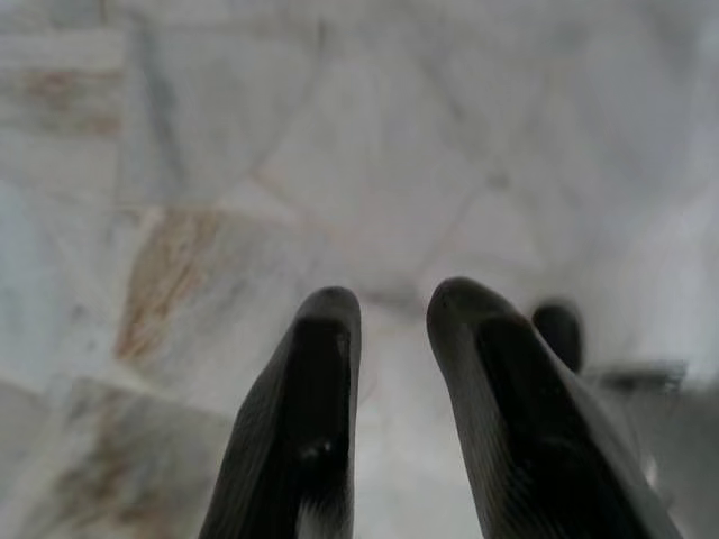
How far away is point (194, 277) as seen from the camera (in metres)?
0.773

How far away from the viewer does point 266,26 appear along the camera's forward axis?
2.633ft

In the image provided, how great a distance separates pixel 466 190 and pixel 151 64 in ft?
2.016

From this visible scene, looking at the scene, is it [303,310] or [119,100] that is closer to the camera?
[303,310]

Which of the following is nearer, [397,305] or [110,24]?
[397,305]

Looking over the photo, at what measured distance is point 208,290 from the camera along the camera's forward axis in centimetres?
76.6

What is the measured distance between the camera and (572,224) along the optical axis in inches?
26.99

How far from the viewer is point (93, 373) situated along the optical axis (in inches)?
31.55

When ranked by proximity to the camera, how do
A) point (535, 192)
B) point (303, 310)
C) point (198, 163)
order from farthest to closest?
point (198, 163) → point (535, 192) → point (303, 310)

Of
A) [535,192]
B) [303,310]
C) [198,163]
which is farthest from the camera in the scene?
[198,163]

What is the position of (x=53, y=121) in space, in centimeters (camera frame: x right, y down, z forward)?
(-58.0, -27.9, 84.5)

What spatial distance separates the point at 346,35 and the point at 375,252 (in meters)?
0.383

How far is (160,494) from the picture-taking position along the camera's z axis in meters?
0.791

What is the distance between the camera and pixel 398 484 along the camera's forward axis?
2.290 feet

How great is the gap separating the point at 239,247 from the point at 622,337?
23.93 inches

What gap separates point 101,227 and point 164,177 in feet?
0.481

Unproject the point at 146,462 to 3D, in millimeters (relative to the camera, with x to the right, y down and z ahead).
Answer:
(-379, 333, 791)

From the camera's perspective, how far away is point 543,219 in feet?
2.266

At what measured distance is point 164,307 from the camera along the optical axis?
0.779m

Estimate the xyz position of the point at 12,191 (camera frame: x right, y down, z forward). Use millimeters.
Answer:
(-655, -149, 845)

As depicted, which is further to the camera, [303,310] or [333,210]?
[333,210]

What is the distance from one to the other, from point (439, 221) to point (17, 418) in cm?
82.9

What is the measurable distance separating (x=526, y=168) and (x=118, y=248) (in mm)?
704
